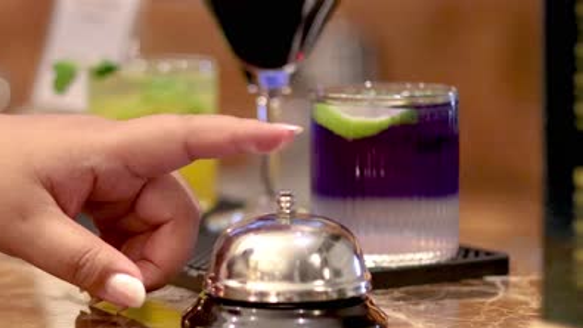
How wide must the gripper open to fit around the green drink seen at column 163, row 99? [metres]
0.074
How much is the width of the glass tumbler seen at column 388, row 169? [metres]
0.077
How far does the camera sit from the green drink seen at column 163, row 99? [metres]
1.367
